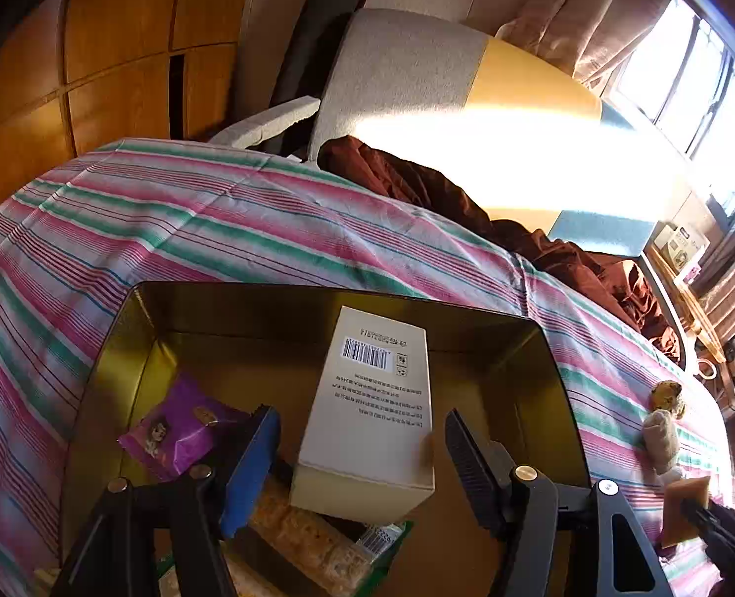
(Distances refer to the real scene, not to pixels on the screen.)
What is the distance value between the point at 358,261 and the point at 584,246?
34.21 inches

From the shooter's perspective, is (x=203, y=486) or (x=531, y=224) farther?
(x=531, y=224)

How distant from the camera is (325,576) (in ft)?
0.312

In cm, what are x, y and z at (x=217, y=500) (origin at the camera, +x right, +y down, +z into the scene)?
(-3.9, 5.1, 5.8)

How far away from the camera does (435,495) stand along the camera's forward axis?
15.2cm

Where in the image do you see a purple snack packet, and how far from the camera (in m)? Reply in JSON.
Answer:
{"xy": [176, 434], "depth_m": 0.116}

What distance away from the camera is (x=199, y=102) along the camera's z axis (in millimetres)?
770

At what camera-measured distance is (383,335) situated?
153mm

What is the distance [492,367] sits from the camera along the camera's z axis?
222mm

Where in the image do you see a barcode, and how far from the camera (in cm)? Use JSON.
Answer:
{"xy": [368, 354], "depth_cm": 13.8}

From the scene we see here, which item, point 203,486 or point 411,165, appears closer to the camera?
point 203,486

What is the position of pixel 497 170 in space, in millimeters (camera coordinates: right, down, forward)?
(359, -363, 740)

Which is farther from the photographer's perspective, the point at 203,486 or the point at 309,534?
the point at 309,534

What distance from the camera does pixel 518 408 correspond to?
199 mm

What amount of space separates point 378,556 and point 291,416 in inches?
3.76

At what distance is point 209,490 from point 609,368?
1.296 ft

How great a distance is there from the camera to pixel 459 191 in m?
0.424

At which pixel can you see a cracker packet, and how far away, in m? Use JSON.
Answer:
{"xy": [309, 538], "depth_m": 0.106}

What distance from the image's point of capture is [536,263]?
0.363 metres

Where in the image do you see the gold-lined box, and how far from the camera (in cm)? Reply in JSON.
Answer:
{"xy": [116, 359], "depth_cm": 12.6}

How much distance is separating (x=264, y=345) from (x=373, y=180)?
0.960 ft
